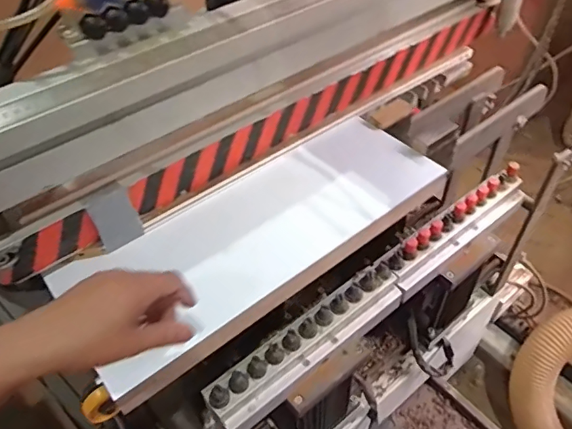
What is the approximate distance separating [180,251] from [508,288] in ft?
3.130

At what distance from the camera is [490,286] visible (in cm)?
113.3

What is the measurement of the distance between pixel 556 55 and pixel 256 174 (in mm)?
1563

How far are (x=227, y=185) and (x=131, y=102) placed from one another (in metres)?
0.192

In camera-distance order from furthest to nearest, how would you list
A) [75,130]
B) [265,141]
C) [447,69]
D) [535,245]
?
1. [535,245]
2. [447,69]
3. [265,141]
4. [75,130]

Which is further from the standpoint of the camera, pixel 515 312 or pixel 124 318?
pixel 515 312

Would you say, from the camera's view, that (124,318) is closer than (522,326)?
Yes

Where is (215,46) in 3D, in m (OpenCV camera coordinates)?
(-0.083, -0.197, 0.562)

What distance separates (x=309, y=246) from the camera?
1.991 ft

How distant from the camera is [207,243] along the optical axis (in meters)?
0.617

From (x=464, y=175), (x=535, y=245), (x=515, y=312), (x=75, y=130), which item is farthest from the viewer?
(x=535, y=245)

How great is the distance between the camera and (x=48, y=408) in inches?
50.17

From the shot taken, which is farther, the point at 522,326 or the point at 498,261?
the point at 522,326

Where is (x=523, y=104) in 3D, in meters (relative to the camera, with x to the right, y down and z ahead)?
(0.431, -0.199, 0.870)

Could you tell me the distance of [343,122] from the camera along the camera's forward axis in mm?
768

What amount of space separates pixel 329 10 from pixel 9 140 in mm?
412

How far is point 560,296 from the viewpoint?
5.245ft

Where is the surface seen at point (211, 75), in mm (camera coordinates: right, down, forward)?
(-90, -168, 580)

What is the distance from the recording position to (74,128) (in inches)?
19.92

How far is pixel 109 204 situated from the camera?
1.916 feet

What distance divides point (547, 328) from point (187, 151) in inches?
44.08

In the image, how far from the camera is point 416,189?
2.195 ft

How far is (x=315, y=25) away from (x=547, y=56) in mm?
1467
